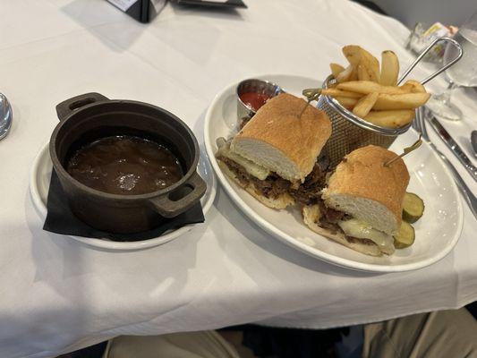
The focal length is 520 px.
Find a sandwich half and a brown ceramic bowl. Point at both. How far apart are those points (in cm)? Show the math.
Sandwich half: at (278, 152), depth ≈ 50.5 cm
Brown ceramic bowl: at (124, 122), depth ≈ 46.2 cm
Gap in the image plane ≈ 14.3 cm
Depth gap = 50.5 - 46.2 = 4.3 cm
Straight-line distance = √(gap in the image plane² + depth gap²) = √(14.3² + 4.3²) = 14.9 cm
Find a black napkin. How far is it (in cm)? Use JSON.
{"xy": [82, 229], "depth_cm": 41.9}
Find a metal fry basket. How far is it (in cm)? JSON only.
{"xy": [360, 127], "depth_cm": 56.4}
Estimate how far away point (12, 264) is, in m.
0.42
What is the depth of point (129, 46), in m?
0.67
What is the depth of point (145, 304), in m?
0.43
